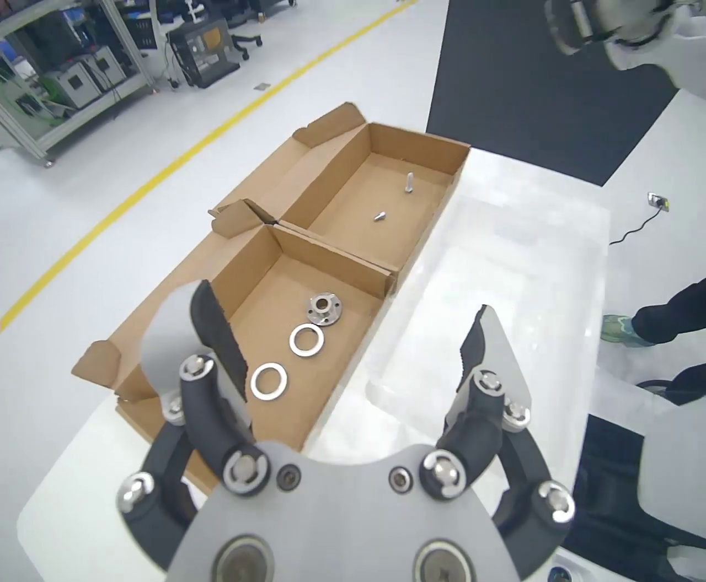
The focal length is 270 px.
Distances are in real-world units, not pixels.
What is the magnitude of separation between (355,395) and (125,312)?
1392 mm

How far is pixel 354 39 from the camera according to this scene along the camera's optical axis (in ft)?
8.718

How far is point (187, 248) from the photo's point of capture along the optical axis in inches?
54.86

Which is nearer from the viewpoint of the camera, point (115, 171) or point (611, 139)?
point (611, 139)

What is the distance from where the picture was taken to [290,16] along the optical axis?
10.366ft

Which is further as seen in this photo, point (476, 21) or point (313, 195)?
point (476, 21)

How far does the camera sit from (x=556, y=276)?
1.355 feet

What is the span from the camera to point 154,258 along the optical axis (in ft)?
4.501

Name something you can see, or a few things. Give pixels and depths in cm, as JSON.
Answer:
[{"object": "flanged hub", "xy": [325, 307], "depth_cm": 40.8}]

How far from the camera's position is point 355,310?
406 mm

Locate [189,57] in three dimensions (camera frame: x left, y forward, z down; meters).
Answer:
(1.329, 2.105, -2.041)

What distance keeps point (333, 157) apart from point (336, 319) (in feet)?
1.012

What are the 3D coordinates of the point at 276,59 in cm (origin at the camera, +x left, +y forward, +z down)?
(67.2, 248.6, -233.4)

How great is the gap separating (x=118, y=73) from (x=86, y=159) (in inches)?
35.32

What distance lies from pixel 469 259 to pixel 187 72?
3.084m

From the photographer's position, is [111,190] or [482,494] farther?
[111,190]

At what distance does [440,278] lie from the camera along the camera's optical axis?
424 millimetres

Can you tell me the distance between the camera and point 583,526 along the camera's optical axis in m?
0.533
